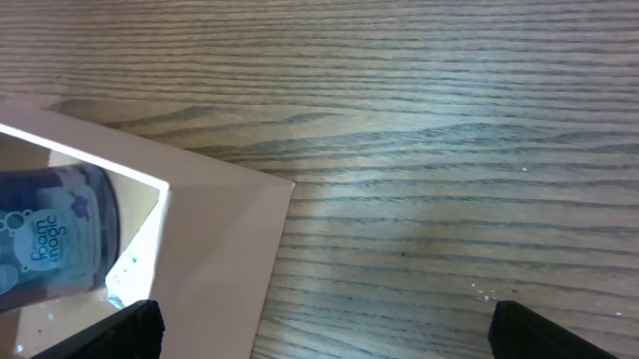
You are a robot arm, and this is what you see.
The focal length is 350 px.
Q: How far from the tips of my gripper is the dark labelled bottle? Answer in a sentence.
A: The dark labelled bottle sits 7.0 inches from the gripper's fingertips.
